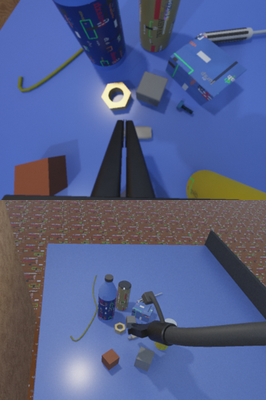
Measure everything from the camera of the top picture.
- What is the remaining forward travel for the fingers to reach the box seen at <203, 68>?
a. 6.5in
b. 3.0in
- b
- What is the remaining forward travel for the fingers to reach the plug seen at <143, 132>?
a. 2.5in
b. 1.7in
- b
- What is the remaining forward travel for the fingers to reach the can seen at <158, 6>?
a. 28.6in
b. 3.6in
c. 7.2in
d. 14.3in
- b
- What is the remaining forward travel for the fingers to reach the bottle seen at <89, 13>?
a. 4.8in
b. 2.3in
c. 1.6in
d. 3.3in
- b
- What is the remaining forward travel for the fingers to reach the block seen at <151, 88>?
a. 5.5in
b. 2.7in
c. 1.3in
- b
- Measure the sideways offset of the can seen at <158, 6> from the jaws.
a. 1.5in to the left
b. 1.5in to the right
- b
